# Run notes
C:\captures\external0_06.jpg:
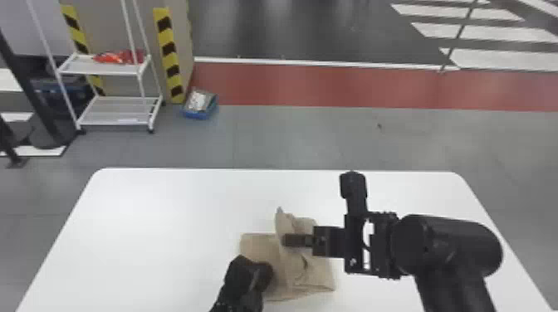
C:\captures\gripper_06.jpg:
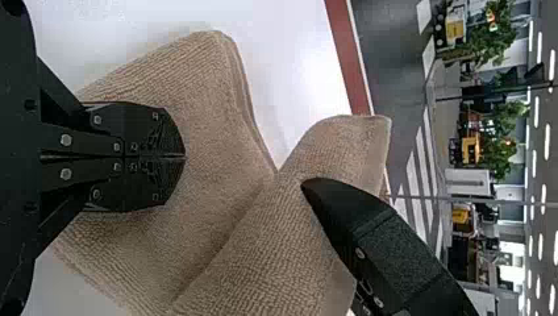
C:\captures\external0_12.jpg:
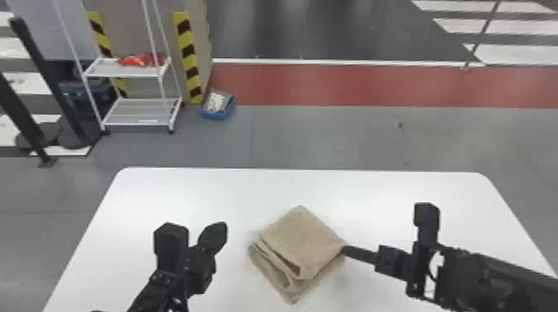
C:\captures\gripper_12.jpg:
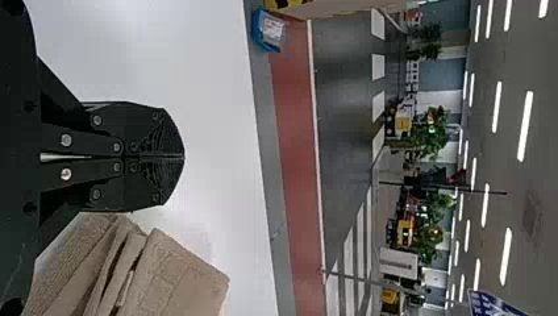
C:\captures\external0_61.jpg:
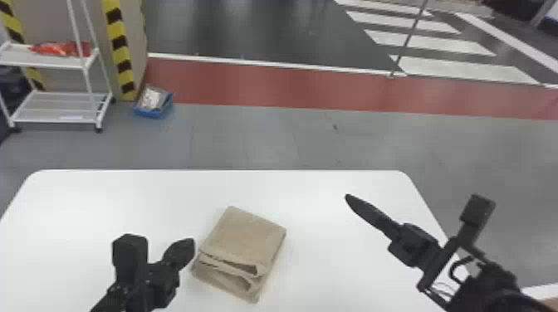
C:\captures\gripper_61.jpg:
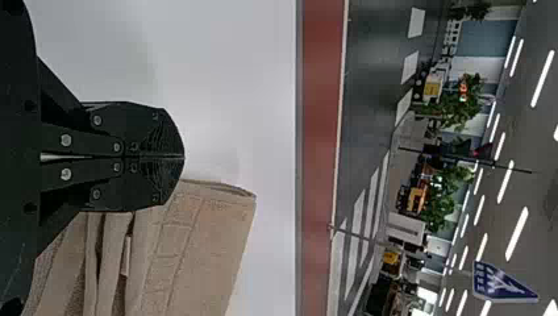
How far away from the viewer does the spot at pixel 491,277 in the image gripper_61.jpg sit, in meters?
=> 2.75 m
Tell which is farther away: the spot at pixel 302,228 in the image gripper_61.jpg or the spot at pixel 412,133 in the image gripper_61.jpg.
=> the spot at pixel 412,133 in the image gripper_61.jpg
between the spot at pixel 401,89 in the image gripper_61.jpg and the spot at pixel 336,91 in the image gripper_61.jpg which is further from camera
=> the spot at pixel 401,89 in the image gripper_61.jpg
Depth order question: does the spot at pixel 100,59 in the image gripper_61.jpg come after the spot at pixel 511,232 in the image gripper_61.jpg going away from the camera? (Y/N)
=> N
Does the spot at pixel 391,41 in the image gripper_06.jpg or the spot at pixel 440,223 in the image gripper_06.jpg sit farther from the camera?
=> the spot at pixel 440,223 in the image gripper_06.jpg
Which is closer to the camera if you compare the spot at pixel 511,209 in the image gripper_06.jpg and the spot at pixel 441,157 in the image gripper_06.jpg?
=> the spot at pixel 441,157 in the image gripper_06.jpg
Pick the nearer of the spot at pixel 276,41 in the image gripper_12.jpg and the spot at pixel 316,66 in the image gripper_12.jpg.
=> the spot at pixel 276,41 in the image gripper_12.jpg
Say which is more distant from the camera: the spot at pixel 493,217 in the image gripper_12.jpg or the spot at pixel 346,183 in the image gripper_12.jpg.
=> the spot at pixel 493,217 in the image gripper_12.jpg
